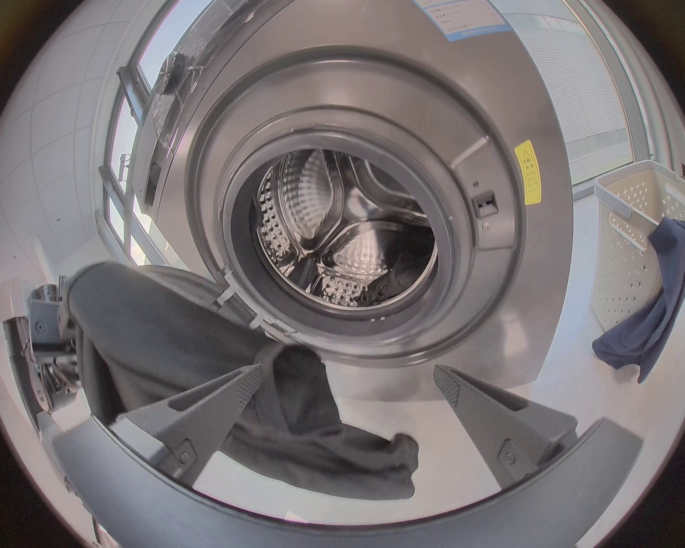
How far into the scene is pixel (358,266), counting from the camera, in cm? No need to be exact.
Looks like 58 cm.
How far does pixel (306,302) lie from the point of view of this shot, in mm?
Maybe 375 mm.
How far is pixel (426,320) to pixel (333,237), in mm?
approx 380 mm
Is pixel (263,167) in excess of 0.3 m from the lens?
no
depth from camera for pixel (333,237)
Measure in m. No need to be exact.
0.54 m, roughly.
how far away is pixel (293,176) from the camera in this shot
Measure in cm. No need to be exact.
46 cm, roughly.
